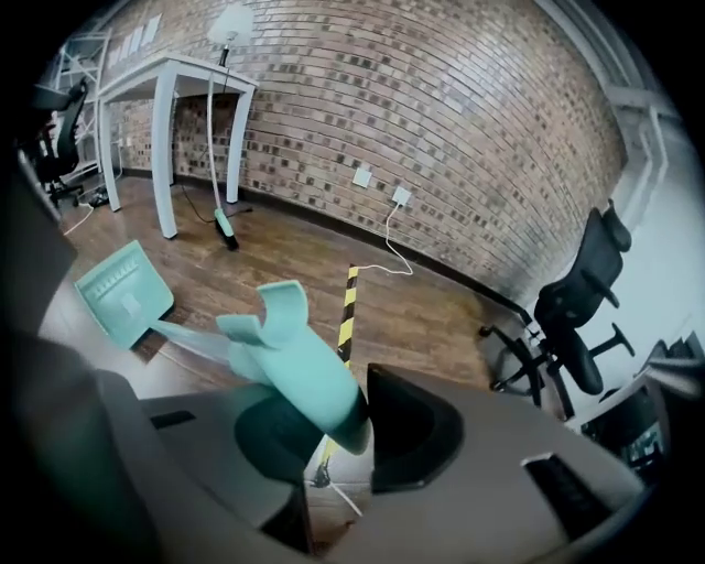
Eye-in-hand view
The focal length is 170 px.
What's the 3D distance the point at (232,177) to the point at (324,203)?
A: 48.3 inches
B: 100.9 inches
C: 23.2 inches
C
What's the 3D distance the point at (366,131) to the point at (377,292)?
A: 7.0 inches
B: 15.0 inches
C: 32.1 inches
C
What's the 3D distance the point at (317,215) to the point at (327,311)?
A: 15.8 inches
B: 43.1 inches
C: 9.5 inches
D: 26.1 inches
D
How much distance separates the camera from the point at (317,215)?
A: 79.2 inches
B: 18.7 inches
C: 38.5 inches
C
please estimate depth for the point at (232,177)
A: 50.8 inches
B: 30.3 inches
B
Is the point at (324,203) more than 67 inches from where the picture was taken?
A: Yes
B: No
B
Camera-wise, the point at (327,311) or the point at (400,196), which is closer?
A: the point at (400,196)
B: the point at (327,311)
B
Please tell me the depth of the point at (366,131) as seen from the camera.
A: 39.9 inches
B: 60.4 inches
C: 91.4 inches
D: 26.3 inches
D
